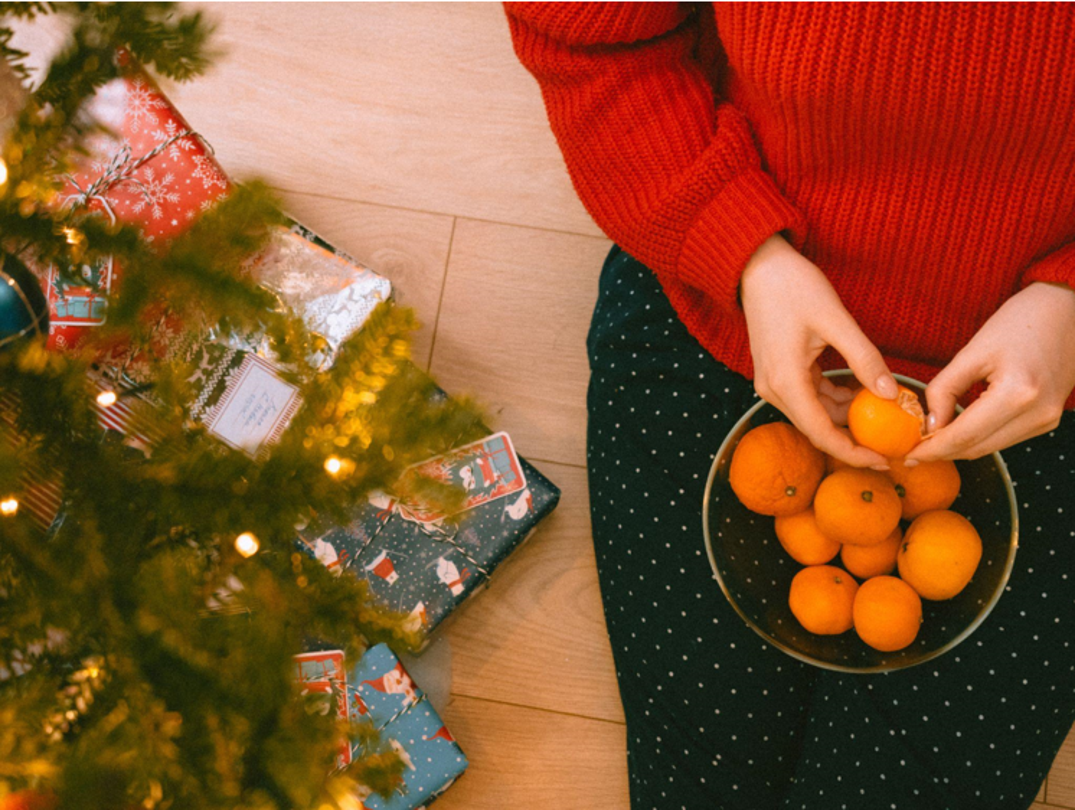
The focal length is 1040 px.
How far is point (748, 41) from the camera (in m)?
0.618
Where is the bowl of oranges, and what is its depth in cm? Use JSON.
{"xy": [856, 538], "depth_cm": 66.4}
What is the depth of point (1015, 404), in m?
0.622
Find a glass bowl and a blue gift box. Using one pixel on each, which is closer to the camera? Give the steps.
Glass bowl: pixel (774, 567), depth ≈ 72.8 cm
Blue gift box: pixel (438, 545), depth ≈ 87.0 cm
Depths: 72.8 < 87.0
Closer: glass bowl
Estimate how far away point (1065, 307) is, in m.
0.648
